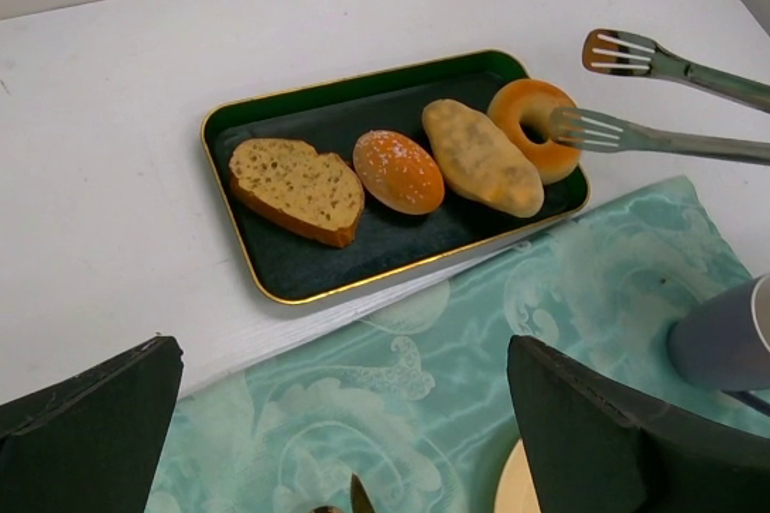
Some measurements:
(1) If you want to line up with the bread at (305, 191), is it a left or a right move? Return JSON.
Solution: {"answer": "left"}
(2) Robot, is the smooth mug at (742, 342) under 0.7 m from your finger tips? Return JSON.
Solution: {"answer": true}
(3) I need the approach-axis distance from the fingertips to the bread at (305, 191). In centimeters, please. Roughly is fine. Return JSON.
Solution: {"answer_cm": 25}
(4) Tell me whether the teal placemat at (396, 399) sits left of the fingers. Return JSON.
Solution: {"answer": false}
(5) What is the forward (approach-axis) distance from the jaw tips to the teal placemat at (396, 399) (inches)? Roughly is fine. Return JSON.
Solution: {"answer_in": 4}
